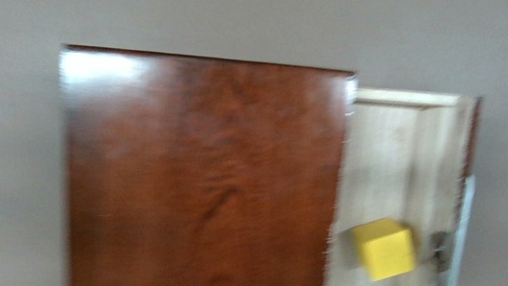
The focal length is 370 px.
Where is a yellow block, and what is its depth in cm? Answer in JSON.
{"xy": [383, 249], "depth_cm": 41.1}
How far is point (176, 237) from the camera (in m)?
0.356
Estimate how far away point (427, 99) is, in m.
0.399
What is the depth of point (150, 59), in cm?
32.6
